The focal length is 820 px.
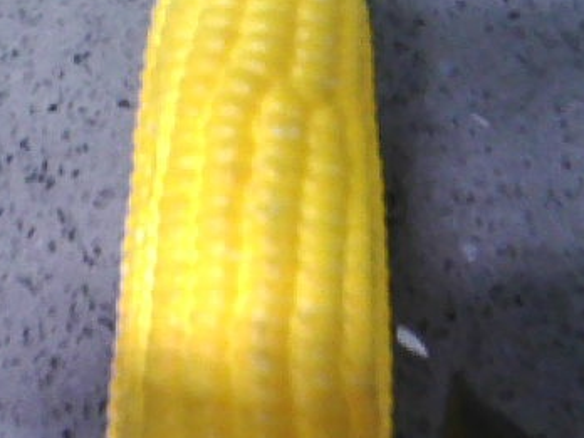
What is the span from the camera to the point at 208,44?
143 mm

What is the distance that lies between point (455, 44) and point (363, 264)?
6.9 cm

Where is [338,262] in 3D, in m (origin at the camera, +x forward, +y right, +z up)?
(0.139, 0.008, -0.007)

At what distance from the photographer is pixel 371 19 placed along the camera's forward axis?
0.618 ft

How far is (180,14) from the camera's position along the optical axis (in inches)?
5.84

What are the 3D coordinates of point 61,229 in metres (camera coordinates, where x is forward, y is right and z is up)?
(0.178, -0.051, -0.002)

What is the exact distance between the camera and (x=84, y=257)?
177 mm

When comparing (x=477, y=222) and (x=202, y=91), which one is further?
(x=477, y=222)

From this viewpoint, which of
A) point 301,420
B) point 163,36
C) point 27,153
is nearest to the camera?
point 301,420

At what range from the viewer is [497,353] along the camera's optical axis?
181 mm

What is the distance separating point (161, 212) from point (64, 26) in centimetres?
6.7

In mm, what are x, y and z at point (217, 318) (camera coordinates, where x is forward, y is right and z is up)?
(133, -12, -16)

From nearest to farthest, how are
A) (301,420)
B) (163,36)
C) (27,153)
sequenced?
1. (301,420)
2. (163,36)
3. (27,153)

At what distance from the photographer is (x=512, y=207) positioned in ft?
0.61

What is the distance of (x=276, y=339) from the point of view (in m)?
0.13

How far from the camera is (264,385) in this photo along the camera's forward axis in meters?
0.13

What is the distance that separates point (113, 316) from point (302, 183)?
0.199ft

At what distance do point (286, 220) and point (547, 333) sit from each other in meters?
0.07

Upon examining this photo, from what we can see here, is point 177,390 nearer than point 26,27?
Yes

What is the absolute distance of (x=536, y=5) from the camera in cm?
19.1

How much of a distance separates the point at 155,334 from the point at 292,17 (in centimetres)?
5.9

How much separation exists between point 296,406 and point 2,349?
7.6cm

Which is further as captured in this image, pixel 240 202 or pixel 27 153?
pixel 27 153
